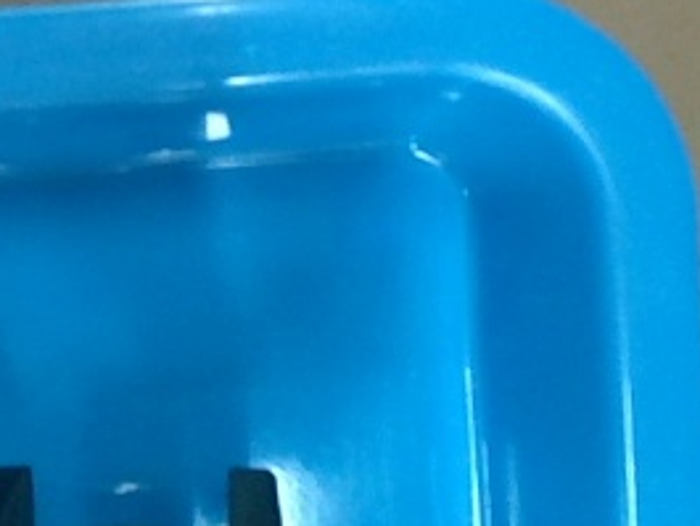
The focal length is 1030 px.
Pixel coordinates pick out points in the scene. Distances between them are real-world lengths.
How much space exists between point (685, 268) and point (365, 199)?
49 millimetres

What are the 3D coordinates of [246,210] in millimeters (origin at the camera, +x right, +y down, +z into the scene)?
(-17, -9, 167)

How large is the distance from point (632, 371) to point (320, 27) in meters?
0.07

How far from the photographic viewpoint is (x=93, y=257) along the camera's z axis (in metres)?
0.16

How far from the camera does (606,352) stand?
15.5cm

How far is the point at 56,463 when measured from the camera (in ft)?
0.55

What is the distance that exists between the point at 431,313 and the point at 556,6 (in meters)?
0.06

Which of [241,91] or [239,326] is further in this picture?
[239,326]

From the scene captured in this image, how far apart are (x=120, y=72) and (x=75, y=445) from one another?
2.64 inches

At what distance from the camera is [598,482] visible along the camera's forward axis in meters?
0.16

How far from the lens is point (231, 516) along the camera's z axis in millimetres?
148

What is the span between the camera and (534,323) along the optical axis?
166 millimetres

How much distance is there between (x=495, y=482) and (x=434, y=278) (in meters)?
0.04

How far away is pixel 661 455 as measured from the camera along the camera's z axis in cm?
15.6

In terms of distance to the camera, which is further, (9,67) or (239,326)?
(239,326)

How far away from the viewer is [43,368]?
0.538 ft

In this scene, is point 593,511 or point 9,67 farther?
point 593,511

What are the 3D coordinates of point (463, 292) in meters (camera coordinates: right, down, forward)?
(0.018, 0.005, 0.177)

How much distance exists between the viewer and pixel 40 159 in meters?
0.15

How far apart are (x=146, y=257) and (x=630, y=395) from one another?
7.5 centimetres

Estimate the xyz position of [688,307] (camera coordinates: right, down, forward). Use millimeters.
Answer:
(47, 6, 153)
